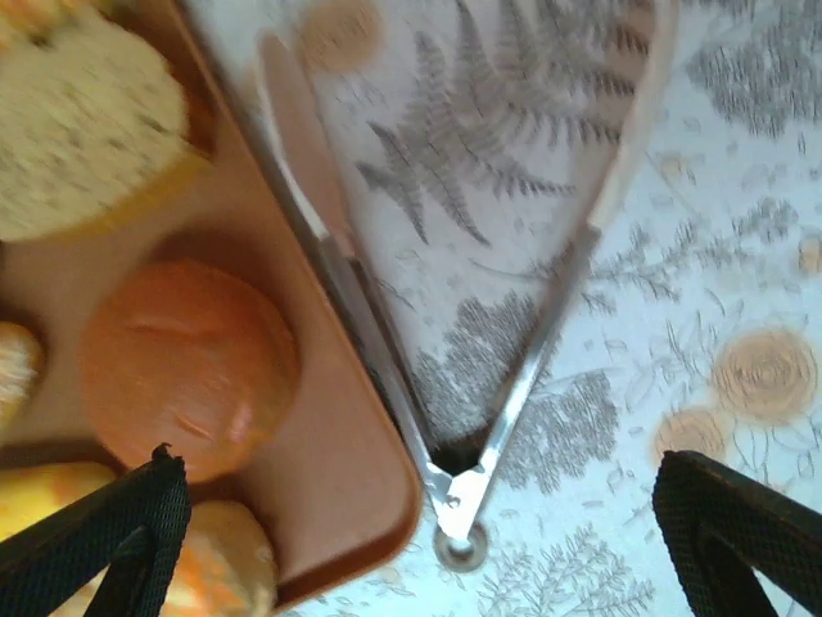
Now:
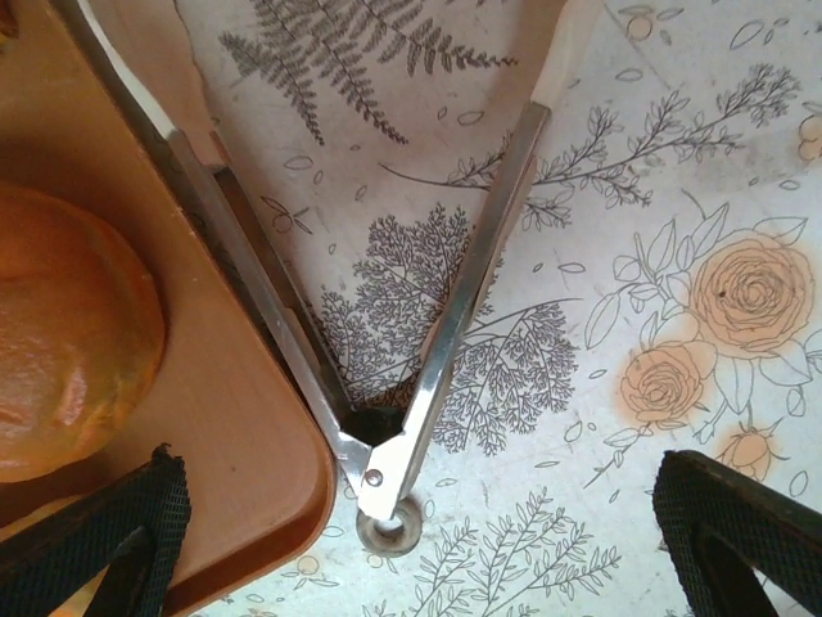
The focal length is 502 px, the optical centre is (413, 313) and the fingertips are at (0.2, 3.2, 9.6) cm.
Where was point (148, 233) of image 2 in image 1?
[292, 303]
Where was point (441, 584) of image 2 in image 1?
[499, 601]
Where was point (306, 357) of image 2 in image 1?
[407, 403]
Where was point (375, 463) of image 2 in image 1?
[454, 491]
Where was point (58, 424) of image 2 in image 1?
[228, 441]
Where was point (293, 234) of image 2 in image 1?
[399, 308]
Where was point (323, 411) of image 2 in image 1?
[416, 446]
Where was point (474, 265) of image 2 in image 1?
[540, 339]
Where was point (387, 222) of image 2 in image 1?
[471, 302]
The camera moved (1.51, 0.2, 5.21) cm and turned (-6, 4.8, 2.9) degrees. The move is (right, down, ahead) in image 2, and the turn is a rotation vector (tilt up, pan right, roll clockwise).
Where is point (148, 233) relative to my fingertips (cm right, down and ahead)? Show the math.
Match in image 1: (292, 303)
Lens distortion: small
Without the rotation = (292, 303) rotated by (6, -4.8, -2.9) degrees = (244, 257)
Shift in x = 244 - 148 = 96 px
Pixels from centre = 244 - 413 = -169 px
Depth = (focal length × move right - pixels from centre × move ahead) / shift = (502 × 1.51 - (-169) × 5.21) / 96 = (758.02 - (-880.49)) / 96 = 1638.51 / 96 = 17.1 cm
Right of the camera = (x - centre x) × depth / focal length = (148 - 413) × 17.1 / 502 = -9.0 cm
Down from the camera = (y - centre y) × depth / focal length = (233 - 313) × 17.1 / 502 = -2.7 cm
Offset = (right, down, depth) - fingertips = (-9.0, -2.7, 17.1) - (0.2, 3.2, 9.6) = (-9.2, -5.9, 7.5) cm
Between the fingers? no
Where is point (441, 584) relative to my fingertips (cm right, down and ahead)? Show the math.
Match in image 1: (499, 601)
Lens distortion: small
Without the rotation = (499, 601) rotated by (6, -4.8, -2.9) degrees = (465, 529)
Shift in y = 529 - 584 = -55 px
Pixels from centre = 529 - 313 = 216 px
Depth = (focal length × move down - pixels from centre × move ahead) / shift = (502 × 0.2 - 216 × 5.21) / (-55) = (100.4 - 1125.36) / (-55) = -1024.96 / (-55) = 18.6 cm
Right of the camera = (x - centre x) × depth / focal length = (441 - 413) × 18.6 / 502 = 1.0 cm
Down from the camera = (y - centre y) × depth / focal length = (584 - 313) × 18.6 / 502 = 10.0 cm
Offset = (right, down, depth) - fingertips = (1.0, 10.0, 18.6) - (0.2, 3.2, 9.6) = (0.8, 6.8, 9.0) cm
Between the fingers? no
